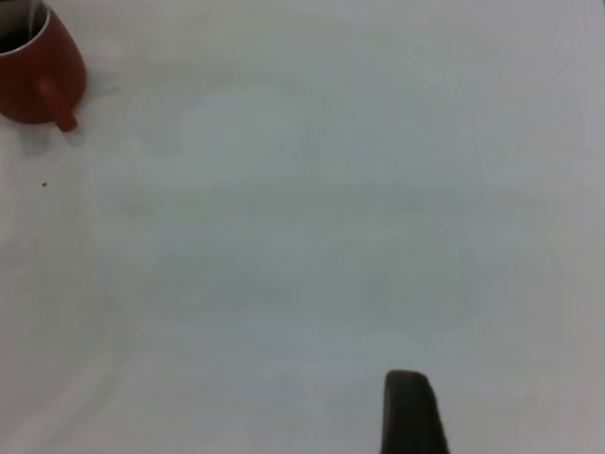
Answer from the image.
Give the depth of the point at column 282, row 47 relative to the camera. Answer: 0.650 m
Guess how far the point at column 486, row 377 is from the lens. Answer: 0.480 m
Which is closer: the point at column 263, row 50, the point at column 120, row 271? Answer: the point at column 120, row 271
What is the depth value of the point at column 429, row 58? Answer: 0.639 m
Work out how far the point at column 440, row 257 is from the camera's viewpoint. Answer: 0.530 m
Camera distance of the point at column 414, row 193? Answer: 0.561 m
